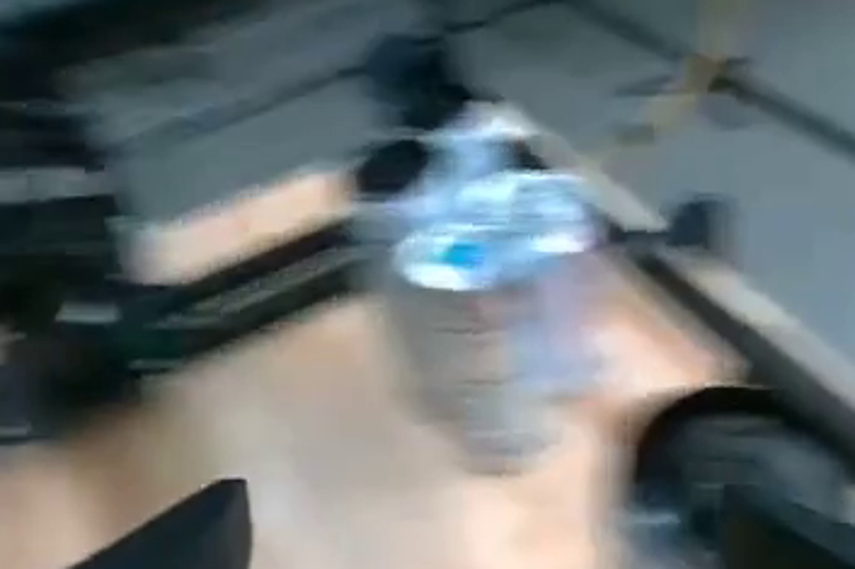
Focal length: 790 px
<question>How big is the gap between the gripper tips and the can at (458, 282)?
Options: 0.493 metres | 0.989 metres | 0.245 metres | 0.122 metres</question>
<answer>0.245 metres</answer>
